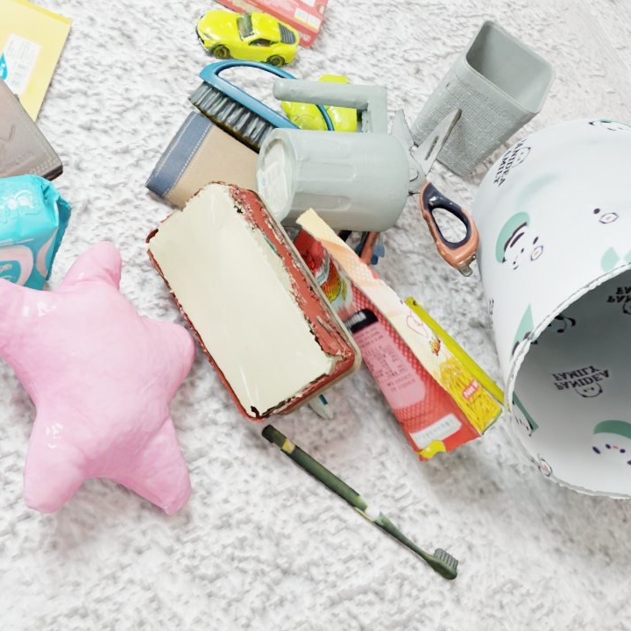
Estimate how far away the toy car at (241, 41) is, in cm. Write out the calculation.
Endpoints: (195, 29), (299, 44)
True span ≈ 10.2 cm
Span in pixels = √((299 − 195)² + (44 − 29)²) = 105 px
Focal length ≈ 800 px
Depth = focal length × true span / span in pixels = 800 × 10.2 / 105 = 77.7 cm
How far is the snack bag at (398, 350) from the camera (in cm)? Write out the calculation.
Endpoints: (314, 210), (454, 449)
True span ≈ 21.7 cm
Span in pixels = √((454 − 314)² + (449 − 210)²) = 277 px
Depth = focal length × true span / span in pixels = 800 × 21.7 / 277 = 62.7 cm
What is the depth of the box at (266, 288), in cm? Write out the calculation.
Endpoints: (191, 197), (318, 398)
True span ≈ 17.6 cm
Span in pixels = √((318 − 191)² + (398 − 197)²) = 238 px
Depth = focal length × true span / span in pixels = 800 × 17.6 / 238 = 59.2 cm
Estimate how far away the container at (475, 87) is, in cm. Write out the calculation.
Endpoints: (527, 46), (439, 163)
True span ≈ 14.7 cm
Span in pixels = √((527 − 439)² + (163 − 46)²) = 146 px
Depth = focal length × true span / span in pixels = 800 × 14.7 / 146 = 80.5 cm
